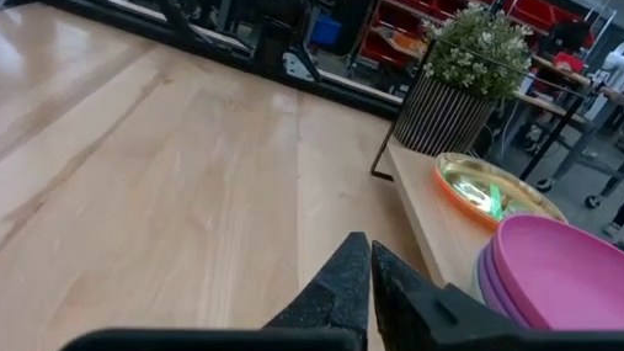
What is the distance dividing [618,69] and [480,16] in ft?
9.138

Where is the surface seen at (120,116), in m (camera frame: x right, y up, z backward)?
(-0.195, 0.060, -0.411)

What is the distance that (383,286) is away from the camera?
0.085 m

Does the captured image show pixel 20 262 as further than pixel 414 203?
No

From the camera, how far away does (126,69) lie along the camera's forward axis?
0.512 m

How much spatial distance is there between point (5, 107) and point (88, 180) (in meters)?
0.123

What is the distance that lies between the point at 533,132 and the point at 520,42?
131.84 inches

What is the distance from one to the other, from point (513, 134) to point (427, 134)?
313.9 centimetres

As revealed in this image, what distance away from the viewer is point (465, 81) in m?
0.543

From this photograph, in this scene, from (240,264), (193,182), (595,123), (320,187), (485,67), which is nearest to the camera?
(240,264)

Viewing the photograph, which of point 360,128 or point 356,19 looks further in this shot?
point 356,19

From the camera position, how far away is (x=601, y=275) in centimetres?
29.2

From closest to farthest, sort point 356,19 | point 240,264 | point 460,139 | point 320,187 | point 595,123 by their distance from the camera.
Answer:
point 240,264
point 320,187
point 460,139
point 595,123
point 356,19

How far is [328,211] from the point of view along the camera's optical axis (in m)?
0.398

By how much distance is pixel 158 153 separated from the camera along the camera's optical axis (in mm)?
379

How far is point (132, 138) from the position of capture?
1.268 ft

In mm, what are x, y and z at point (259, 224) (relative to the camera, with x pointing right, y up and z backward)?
(-45, -42, -342)

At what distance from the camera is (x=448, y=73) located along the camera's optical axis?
21.62 inches

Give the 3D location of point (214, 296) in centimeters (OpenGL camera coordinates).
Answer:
(-6.4, -7.9, -26.4)

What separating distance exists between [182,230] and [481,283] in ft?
0.696

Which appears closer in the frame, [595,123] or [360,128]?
[360,128]

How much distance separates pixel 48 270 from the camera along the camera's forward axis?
239 mm

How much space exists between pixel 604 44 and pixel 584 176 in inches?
49.49
